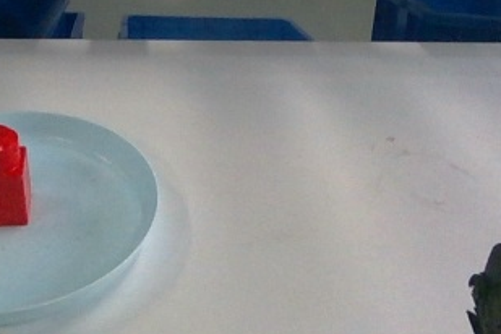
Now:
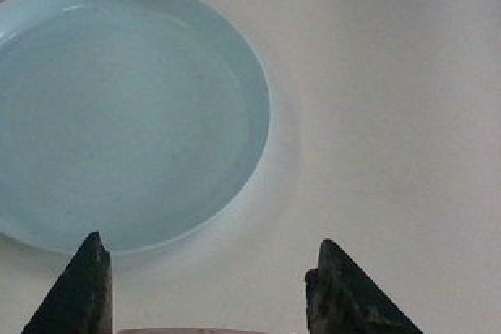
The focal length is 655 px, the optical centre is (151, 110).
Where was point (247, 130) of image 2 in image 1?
[140, 210]
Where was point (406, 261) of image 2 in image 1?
[296, 288]
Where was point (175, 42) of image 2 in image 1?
[69, 157]
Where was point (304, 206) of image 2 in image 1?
[200, 260]
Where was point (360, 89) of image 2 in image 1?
[232, 172]
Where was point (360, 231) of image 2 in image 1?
[252, 271]
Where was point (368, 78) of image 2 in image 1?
[237, 164]
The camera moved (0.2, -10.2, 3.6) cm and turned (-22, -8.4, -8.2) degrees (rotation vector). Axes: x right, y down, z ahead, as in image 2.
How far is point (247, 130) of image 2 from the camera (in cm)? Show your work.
In image 1: (140, 210)
Lens distortion: small
Without the rotation = (140, 210) rotated by (22, 8.4, 8.2) degrees = (242, -40)
Disparity in y = -40 - 130 = -170 px
Pixels from centre = -40 - 110 = -150 px
Depth = (focal length * move down - pixels from centre * move ahead) / disparity = (655 * (-10.2) - (-150) * 3.6) / (-170) = (-6681 - (-540)) / (-170) = -6141 / (-170) = 36.1 cm
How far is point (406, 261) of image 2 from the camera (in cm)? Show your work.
In image 1: (296, 288)
Lens distortion: small
Without the rotation = (296, 288) rotated by (22, 8.4, 8.2) degrees = (385, 60)
Disparity in y = 60 - 261 = -201 px
Pixels from centre = 60 - 110 = -50 px
Depth = (focal length * move down - pixels from centre * move ahead) / disparity = (655 * (-10.2) - (-50) * 3.6) / (-201) = (-6681 - (-180)) / (-201) = -6501 / (-201) = 32.3 cm
